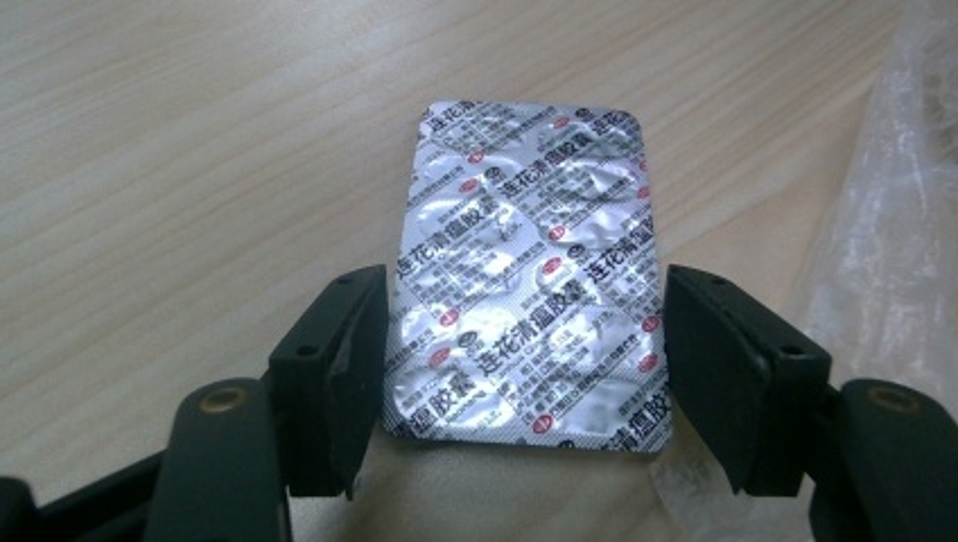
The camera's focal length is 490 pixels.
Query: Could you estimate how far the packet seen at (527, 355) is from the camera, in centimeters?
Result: ~8.8 cm
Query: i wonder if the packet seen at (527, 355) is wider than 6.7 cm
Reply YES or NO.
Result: NO
